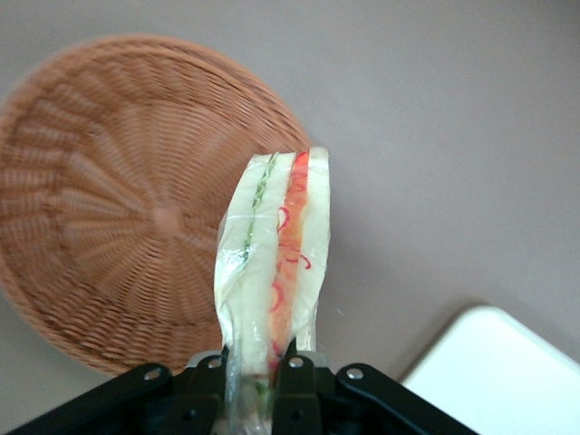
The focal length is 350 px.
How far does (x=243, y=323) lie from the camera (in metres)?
0.130

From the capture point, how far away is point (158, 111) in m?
0.316

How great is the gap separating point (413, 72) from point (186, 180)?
0.751 feet

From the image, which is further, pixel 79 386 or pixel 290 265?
pixel 79 386

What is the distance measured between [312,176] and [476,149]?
0.732ft

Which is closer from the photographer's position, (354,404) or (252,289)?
(354,404)

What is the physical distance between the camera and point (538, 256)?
0.344m

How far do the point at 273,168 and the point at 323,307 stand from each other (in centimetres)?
21.3

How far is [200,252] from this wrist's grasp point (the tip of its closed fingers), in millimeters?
191

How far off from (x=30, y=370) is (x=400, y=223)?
42.6cm

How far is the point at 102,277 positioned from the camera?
0.344 meters

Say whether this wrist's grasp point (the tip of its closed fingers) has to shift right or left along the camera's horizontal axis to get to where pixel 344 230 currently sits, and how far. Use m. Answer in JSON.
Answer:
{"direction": "right", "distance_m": 0.063}

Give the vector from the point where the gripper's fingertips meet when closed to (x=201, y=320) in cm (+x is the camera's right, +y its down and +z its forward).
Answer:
(-7.8, 4.5, 18.5)

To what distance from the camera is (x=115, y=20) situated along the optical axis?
31.4cm

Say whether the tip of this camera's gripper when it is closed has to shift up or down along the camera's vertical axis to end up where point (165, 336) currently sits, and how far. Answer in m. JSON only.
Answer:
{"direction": "down", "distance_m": 0.060}

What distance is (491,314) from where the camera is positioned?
0.351 meters

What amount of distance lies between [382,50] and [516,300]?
27.7cm

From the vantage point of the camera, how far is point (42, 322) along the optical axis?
1.017 ft

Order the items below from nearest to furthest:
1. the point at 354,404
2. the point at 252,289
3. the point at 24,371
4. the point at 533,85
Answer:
1. the point at 354,404
2. the point at 252,289
3. the point at 533,85
4. the point at 24,371

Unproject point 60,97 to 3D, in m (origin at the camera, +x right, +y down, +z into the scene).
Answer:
(-0.192, -0.103, 0.288)

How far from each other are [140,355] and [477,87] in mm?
397

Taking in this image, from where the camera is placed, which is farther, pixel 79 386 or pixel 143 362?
pixel 79 386

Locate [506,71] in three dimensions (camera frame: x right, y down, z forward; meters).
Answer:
(0.191, -0.135, 0.312)

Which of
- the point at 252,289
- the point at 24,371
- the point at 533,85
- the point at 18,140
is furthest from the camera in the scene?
the point at 24,371

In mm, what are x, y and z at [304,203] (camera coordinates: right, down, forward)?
(6, -9, 166)

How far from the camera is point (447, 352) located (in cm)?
36.1

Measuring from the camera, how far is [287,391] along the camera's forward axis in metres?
0.098
